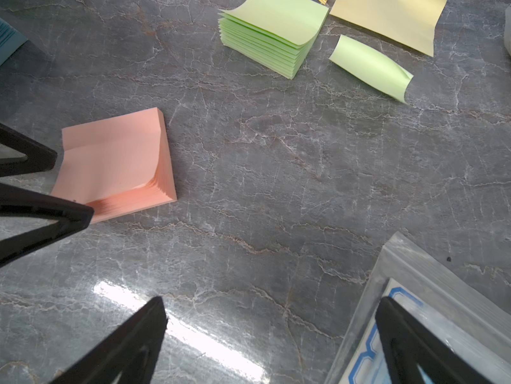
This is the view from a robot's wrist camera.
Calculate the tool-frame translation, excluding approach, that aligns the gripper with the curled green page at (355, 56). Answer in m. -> To line the gripper up with the curled green page at (355, 56) in its own frame, it should move 0.080 m right and 0.099 m up.
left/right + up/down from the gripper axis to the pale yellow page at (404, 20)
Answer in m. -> Aligning the claw with the pale yellow page at (404, 20) in the tool frame takes 0.135 m right and 0.131 m up.
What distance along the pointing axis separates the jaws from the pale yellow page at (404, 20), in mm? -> 208 mm in the pointing direction.
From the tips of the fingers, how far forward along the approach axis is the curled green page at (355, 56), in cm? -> The curled green page at (355, 56) is 17.6 cm ahead.
